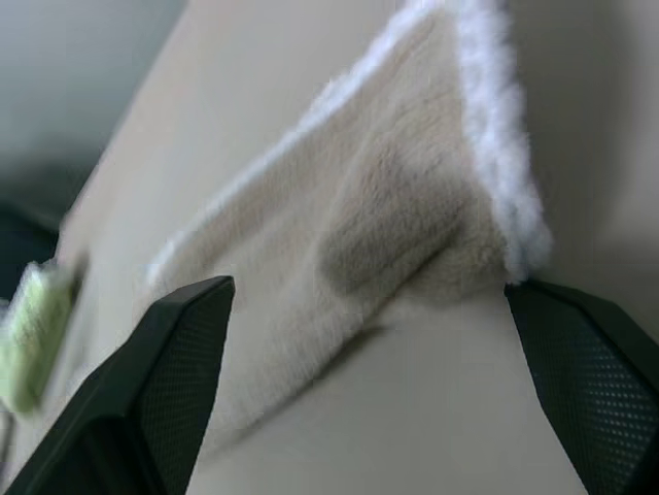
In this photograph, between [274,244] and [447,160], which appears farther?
[274,244]

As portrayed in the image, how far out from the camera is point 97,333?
344mm

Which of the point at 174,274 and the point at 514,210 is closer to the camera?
the point at 514,210

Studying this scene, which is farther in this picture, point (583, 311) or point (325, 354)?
point (325, 354)

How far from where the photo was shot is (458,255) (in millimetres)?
88

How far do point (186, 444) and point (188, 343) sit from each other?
0.059 ft

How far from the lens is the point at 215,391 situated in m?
0.091

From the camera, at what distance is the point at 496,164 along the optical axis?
8.1cm

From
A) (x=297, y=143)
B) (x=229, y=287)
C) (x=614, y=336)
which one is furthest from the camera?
(x=297, y=143)

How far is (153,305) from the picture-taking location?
76 mm

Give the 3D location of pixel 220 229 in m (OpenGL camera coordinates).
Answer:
(-0.047, 0.008, -0.186)

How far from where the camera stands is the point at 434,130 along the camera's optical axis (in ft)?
0.303

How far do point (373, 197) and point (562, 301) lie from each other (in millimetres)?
47

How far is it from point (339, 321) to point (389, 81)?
70 millimetres

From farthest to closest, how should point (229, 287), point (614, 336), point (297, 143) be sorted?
point (297, 143) > point (229, 287) > point (614, 336)

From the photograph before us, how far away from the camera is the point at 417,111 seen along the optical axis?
0.098m

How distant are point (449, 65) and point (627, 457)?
3.28 inches

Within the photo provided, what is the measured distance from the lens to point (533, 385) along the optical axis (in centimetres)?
8.2

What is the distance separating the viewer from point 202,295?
8.2 centimetres

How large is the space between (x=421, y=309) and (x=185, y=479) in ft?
0.204

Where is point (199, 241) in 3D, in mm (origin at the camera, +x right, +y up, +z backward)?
(-60, 3, -196)

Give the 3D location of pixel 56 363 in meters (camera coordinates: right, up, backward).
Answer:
(-0.280, -0.121, -0.419)

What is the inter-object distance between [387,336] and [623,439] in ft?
0.188
